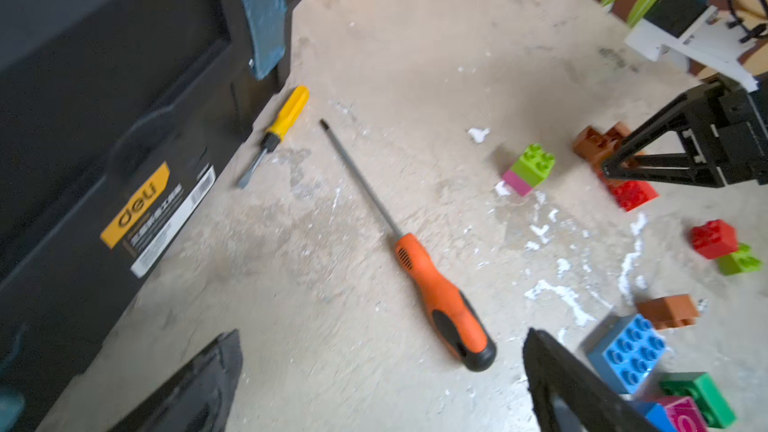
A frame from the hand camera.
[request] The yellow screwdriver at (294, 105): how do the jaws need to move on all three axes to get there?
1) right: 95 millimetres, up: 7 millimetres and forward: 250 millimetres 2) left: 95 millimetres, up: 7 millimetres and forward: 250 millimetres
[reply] 2)
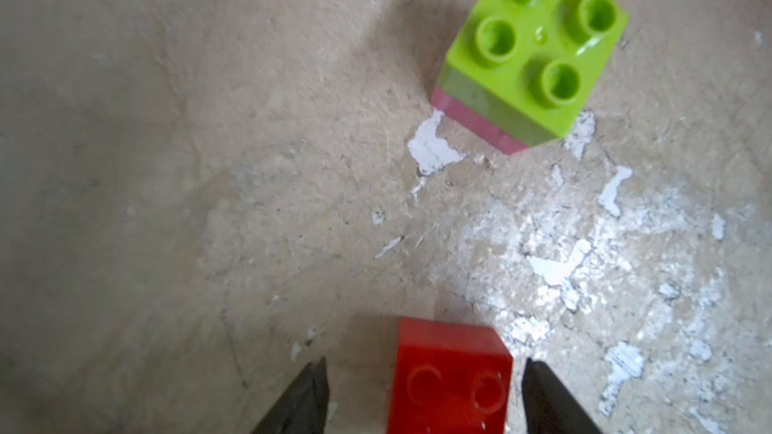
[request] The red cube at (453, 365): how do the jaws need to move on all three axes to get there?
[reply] right: 6 millimetres, up: 4 millimetres and forward: 2 millimetres
